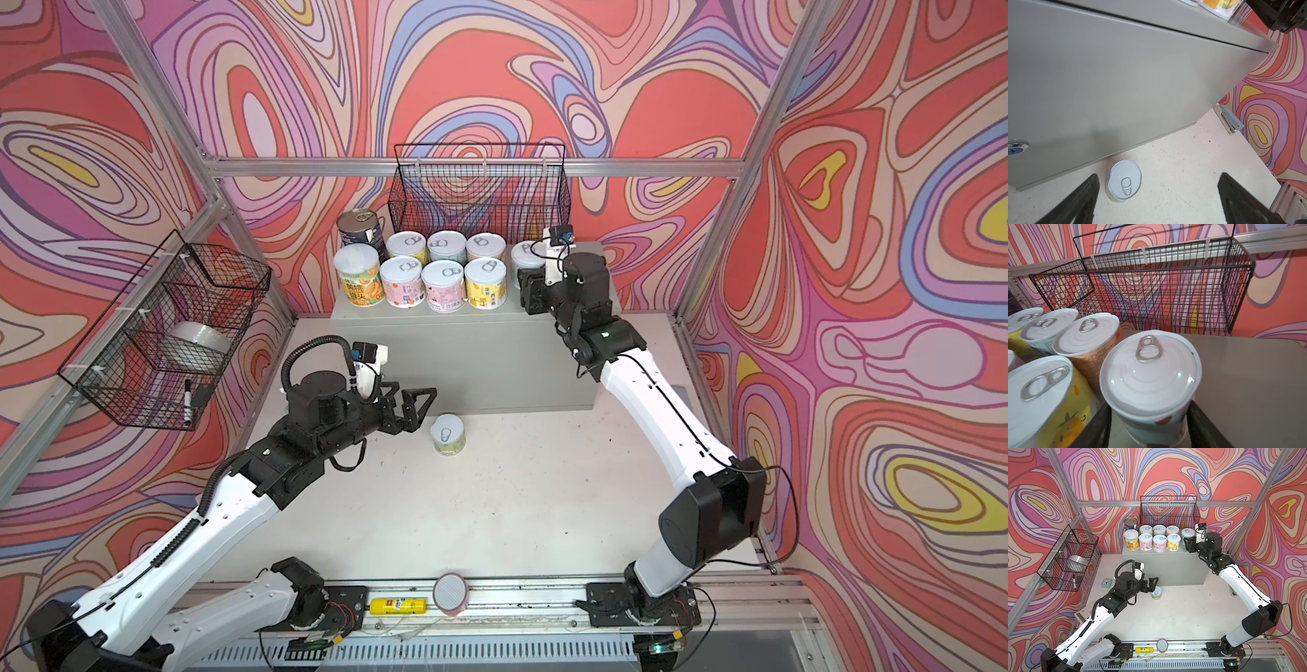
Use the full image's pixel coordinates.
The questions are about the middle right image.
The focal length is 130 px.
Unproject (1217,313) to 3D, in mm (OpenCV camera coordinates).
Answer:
(168, -61, 377)

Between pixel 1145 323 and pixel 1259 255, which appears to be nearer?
pixel 1259 255

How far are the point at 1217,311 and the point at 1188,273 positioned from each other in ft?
0.430

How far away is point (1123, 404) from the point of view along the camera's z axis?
0.223 feet

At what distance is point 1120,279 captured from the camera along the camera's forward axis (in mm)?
394

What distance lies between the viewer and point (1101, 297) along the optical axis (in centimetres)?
45.3

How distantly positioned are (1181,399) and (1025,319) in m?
0.258

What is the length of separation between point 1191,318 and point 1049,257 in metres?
0.528

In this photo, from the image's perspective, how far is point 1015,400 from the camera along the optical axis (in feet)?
0.270

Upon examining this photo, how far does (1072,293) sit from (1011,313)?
0.302 metres

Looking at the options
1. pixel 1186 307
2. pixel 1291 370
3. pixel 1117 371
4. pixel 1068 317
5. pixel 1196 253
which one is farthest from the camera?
pixel 1186 307

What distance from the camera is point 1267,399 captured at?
13.0cm

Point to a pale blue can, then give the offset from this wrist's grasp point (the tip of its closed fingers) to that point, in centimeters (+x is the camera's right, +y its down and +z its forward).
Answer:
(1149, 375), offset (0.4, -2.7, -1.6)

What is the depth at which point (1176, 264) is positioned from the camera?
325 mm

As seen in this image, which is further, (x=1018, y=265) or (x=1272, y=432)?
(x=1018, y=265)

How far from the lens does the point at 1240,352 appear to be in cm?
17.5

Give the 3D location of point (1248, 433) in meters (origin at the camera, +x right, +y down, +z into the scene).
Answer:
(0.075, 0.076, 0.111)

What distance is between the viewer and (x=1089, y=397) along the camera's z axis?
11.2 centimetres
